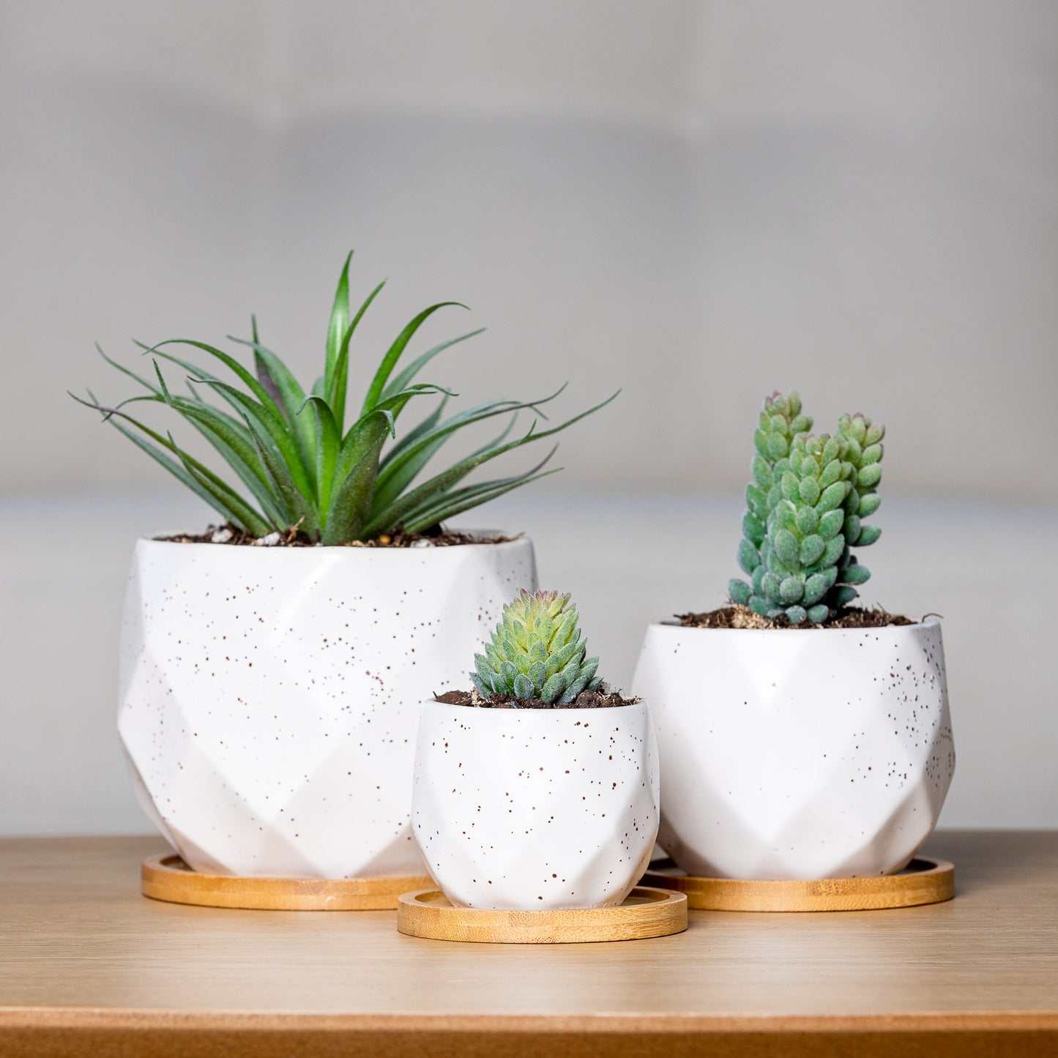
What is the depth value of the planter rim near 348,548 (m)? 0.814 metres
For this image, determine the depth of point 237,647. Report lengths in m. 0.812 metres
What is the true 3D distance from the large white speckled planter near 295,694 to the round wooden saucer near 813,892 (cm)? 18.8 centimetres
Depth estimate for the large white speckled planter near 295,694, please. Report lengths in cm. 80.9 centimetres
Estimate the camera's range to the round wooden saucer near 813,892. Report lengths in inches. 32.0 inches
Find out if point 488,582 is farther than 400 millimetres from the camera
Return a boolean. True
